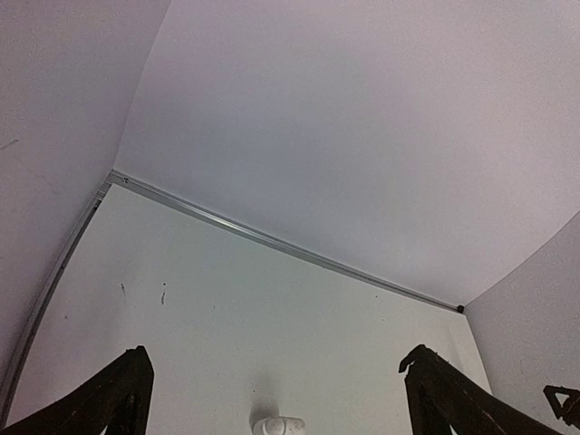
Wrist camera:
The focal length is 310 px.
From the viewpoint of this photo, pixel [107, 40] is 24.4 centimeters away.
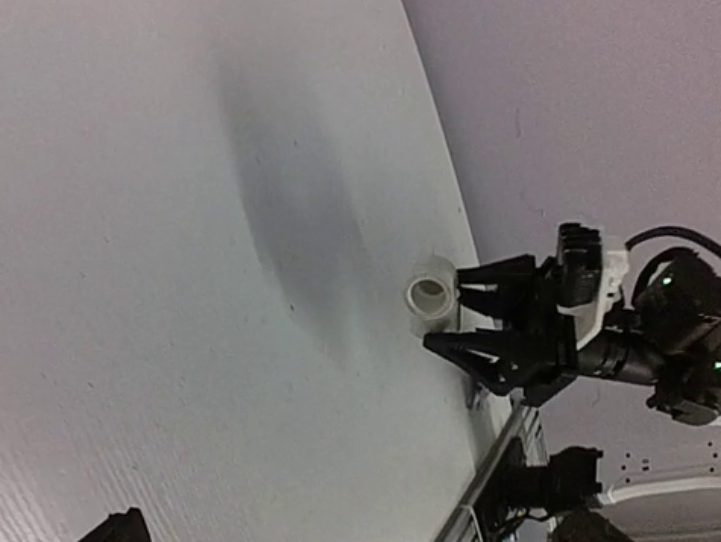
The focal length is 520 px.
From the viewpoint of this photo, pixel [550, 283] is 35.4 centimeters away.
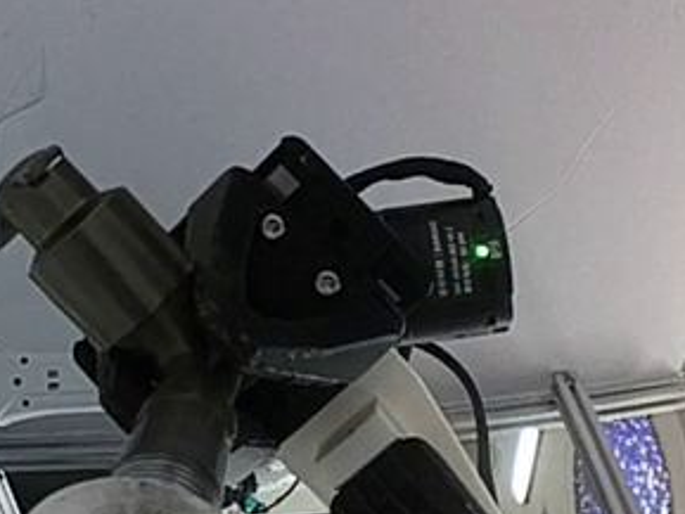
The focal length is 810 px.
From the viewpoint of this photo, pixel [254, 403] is 22.8 centimeters away.
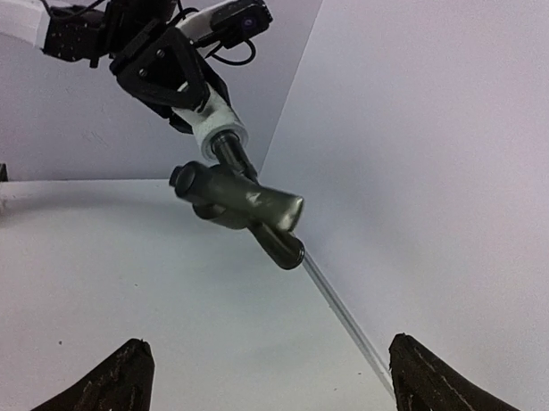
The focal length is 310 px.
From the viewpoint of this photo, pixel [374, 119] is 57.9 centimeters away.
